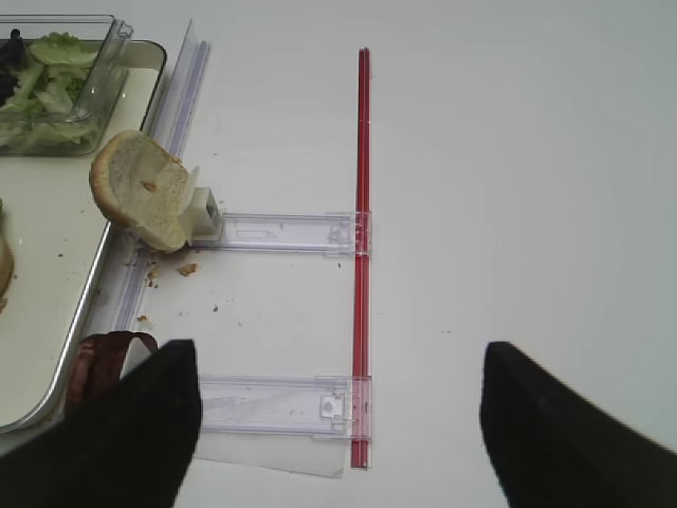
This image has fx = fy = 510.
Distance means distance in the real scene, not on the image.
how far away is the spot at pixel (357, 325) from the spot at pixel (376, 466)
0.091 m.
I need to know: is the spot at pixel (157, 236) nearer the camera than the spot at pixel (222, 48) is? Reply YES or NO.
YES.
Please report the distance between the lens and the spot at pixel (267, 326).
0.359 m.
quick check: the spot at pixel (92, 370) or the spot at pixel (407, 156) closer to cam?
The spot at pixel (92, 370).
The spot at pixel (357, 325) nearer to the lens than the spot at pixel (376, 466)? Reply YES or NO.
NO.
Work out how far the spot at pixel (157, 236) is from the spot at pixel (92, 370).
0.102 m.
